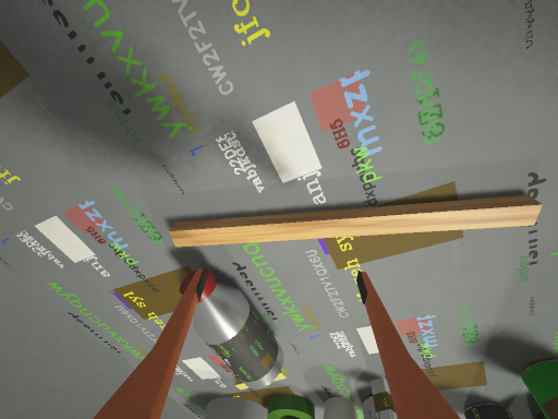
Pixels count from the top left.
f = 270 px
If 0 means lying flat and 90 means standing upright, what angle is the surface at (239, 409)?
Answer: approximately 90 deg
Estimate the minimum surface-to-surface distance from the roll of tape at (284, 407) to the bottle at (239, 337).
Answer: approximately 129 millimeters
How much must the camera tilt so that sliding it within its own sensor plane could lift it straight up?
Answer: approximately 58 deg
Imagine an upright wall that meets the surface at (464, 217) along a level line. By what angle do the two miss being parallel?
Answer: approximately 90 deg
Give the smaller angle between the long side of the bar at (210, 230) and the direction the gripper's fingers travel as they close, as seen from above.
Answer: approximately 9 deg
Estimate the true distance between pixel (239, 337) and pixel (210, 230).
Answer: approximately 103 millimeters
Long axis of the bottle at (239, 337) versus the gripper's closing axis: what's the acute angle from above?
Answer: approximately 65 deg
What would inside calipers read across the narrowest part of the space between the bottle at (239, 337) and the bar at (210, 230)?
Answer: approximately 26 millimeters
